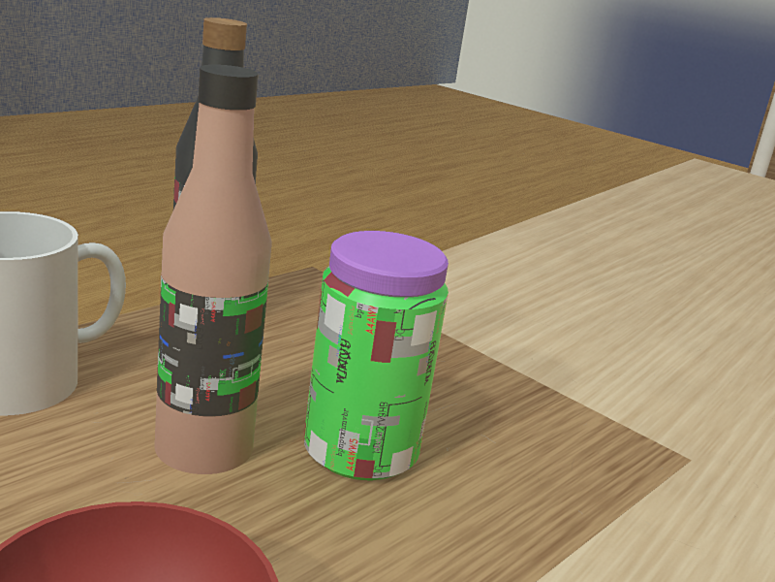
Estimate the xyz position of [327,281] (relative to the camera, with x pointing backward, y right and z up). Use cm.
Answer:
(-51.0, -3.4, 0.5)

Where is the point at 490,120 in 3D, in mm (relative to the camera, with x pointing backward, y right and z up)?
(-4824, 560, 922)

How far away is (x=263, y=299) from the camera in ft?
1.658

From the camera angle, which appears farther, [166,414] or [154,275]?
[154,275]

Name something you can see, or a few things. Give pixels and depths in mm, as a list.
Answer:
- jar (375, 353): 501 mm
- mug (45, 309): 539 mm

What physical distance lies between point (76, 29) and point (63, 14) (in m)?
0.083

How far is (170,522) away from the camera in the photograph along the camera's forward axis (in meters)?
0.424

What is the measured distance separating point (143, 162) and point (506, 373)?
2802mm

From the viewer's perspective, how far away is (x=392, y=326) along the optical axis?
495 millimetres

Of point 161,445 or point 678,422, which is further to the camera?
point 678,422

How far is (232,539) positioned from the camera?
0.413 m

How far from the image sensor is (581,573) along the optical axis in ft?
1.610

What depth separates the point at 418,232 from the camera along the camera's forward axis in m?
2.969

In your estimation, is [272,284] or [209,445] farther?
[272,284]

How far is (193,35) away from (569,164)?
6.057 feet

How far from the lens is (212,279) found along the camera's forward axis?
0.476 m

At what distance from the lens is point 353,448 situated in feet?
1.728

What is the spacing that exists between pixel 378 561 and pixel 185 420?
0.446ft
